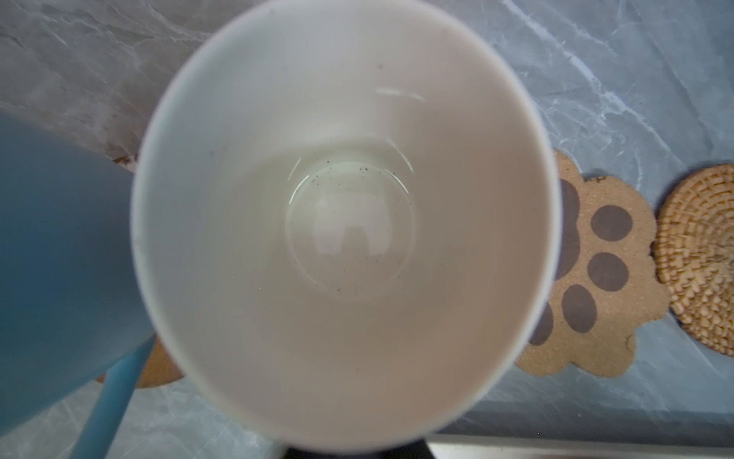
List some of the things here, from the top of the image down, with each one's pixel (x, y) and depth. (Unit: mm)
- brown cork coaster: [606, 286], 146 mm
- brown cork coaster: [159, 369], 130 mm

